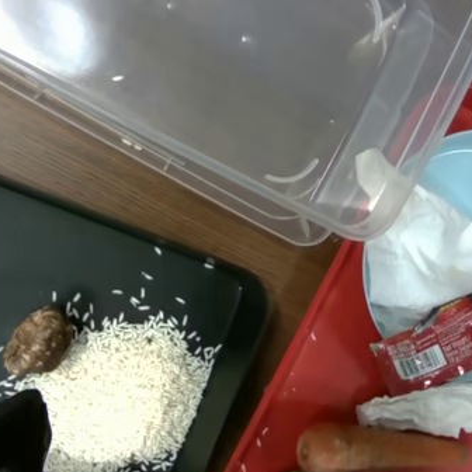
> To slide the carrot toward the centre of the photo, which side of it should I push, left or right?
Right
> Would the carrot be right of centre in a horizontally flipped copy of this image?
No
> Seen through the front of a slide of this image, which side holds the red tray at (326, 379), right or left?
Right
